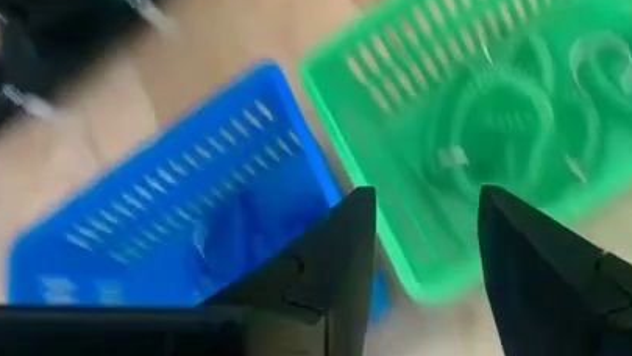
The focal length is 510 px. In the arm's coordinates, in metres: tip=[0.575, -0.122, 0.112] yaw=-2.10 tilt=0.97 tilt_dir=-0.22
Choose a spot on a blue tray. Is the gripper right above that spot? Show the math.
Blue tray: pixel (177, 224)
Going straight down, the gripper lands at: (524, 301)
Gap right in the picture ≈ -0.163 m
Gap up in the picture ≈ 0.046 m
Picture right, in the arm's axes = (cos(yaw), sin(yaw)) = (cos(-2.10), sin(-2.10)) = (-0.505, -0.863)
Picture up, in the arm's axes = (-sin(yaw), cos(yaw)) = (0.863, -0.505)
Move = gap right × picture right + gap up × picture up = -0.163 × (-0.505, -0.863) + 0.046 × (0.863, -0.505) = (0.122, 0.117) m
New position = tip + move = (0.575, -0.122) + (0.122, 0.117) = (0.697, -0.005) m
Distance to move = √(0.122² + 0.117²) = 0.169 m
Lined up (within 0.02 m)? 0.169 ≥ 0.02, so no
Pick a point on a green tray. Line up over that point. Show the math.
Green tray: pixel (614, 21)
Going straight down, the gripper lands at: (524, 301)
Gap right in the picture ≈ 0.057 m
Gap up in the picture ≈ 0.112 m
Picture right, in the arm's axes = (cos(yaw), sin(yaw)) = (cos(-2.10), sin(-2.10)) = (-0.505, -0.863)
Picture up, in the arm's axes = (-sin(yaw), cos(yaw)) = (0.863, -0.505)
Move = gap right × picture right + gap up × picture up = 0.057 × (-0.505, -0.863) + 0.112 × (0.863, -0.505) = (0.068, -0.106) m
New position = tip + move = (0.575, -0.122) + (0.068, -0.106) = (0.643, -0.228) m
Distance to move = √(0.068² + (-0.106)²) = 0.126 m
Lined up already (within 0.02 m)? 0.126 ≥ 0.02, so no
